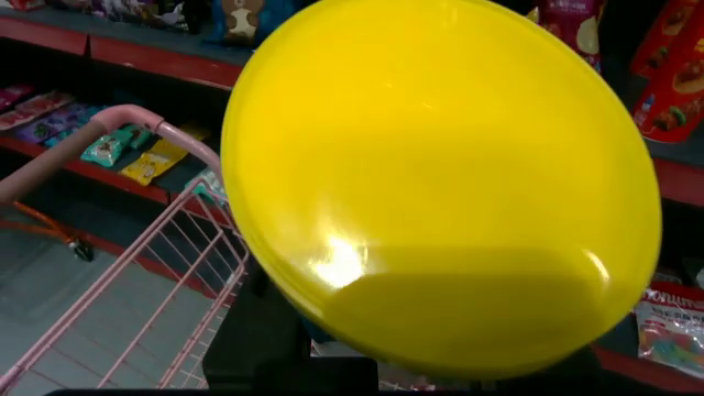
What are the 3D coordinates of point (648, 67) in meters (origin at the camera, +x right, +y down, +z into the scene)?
(0.452, -0.202, 0.542)

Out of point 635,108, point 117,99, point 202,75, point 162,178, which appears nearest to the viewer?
point 635,108

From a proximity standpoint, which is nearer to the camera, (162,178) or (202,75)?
(202,75)

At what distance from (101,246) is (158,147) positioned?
57.1 cm

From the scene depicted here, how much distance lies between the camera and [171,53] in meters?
0.630

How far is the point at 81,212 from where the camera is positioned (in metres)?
1.350

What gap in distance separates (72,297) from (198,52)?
114.7cm

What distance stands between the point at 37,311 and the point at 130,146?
2.355 feet

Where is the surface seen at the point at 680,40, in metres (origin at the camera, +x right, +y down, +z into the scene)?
(0.365, -0.178, 0.397)

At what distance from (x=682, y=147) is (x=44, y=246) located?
189.7 centimetres

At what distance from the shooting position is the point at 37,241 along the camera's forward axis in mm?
1435

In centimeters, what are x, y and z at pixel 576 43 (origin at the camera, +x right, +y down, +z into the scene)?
(32.9, -22.9, 52.0)

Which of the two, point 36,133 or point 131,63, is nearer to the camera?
point 131,63

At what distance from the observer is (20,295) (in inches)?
50.89

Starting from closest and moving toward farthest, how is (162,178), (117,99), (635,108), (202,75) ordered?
(635,108), (202,75), (162,178), (117,99)

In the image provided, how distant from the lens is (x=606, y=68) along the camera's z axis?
1.838 ft

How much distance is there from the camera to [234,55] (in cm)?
60.5

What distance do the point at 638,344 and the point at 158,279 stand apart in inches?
55.09

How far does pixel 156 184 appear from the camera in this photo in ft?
3.094

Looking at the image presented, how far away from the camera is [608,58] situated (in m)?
0.580

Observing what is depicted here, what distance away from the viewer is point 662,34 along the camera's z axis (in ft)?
1.698

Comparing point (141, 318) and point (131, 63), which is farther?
point (141, 318)

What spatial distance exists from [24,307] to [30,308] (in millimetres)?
22
